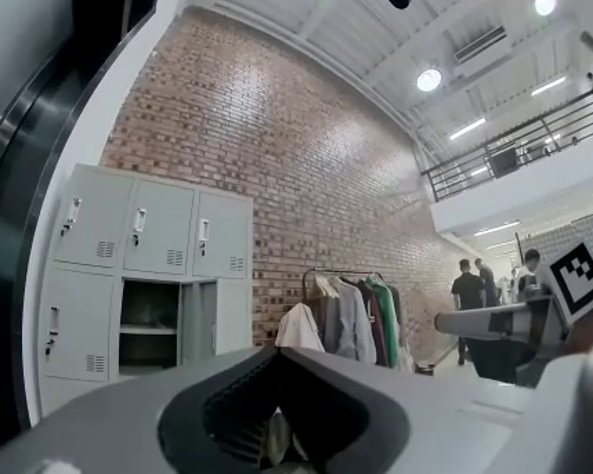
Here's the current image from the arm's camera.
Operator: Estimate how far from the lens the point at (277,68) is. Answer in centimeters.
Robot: 230.8
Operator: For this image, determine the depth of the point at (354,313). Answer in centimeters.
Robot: 148.4
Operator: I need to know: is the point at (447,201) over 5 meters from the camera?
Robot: No
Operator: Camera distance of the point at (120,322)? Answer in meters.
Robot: 0.629
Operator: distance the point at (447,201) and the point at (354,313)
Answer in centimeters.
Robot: 377.7
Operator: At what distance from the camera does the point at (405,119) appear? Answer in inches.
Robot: 170.1
